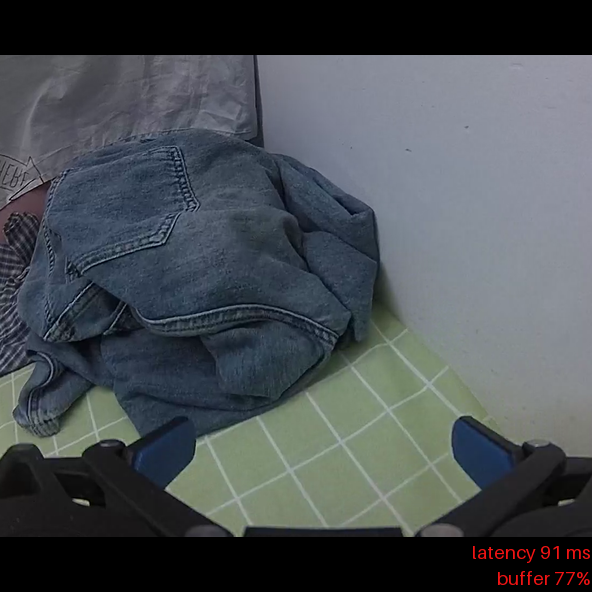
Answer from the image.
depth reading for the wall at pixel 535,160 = 14.1 cm
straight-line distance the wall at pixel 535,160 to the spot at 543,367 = 10.6 cm
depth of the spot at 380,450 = 23.2 cm
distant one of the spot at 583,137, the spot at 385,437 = The spot at 385,437
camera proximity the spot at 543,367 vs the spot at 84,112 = The spot at 543,367
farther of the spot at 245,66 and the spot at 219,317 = The spot at 245,66
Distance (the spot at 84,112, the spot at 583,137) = 45.3 cm
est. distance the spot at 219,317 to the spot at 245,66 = 25.1 cm
